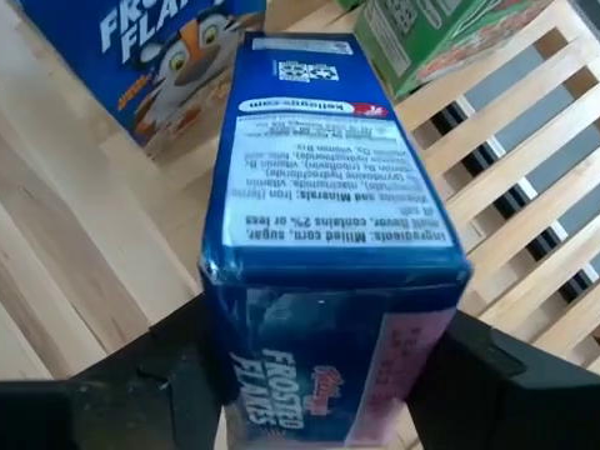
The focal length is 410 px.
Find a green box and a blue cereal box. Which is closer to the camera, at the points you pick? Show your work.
Green box: at (423, 36), depth: about 16.4 cm
Blue cereal box: at (334, 264), depth: about 6.1 cm
Comparison: 6.1 < 16.4
Closer to the camera: blue cereal box
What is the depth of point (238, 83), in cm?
10.4
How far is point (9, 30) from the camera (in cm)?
36.1
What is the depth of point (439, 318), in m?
0.068
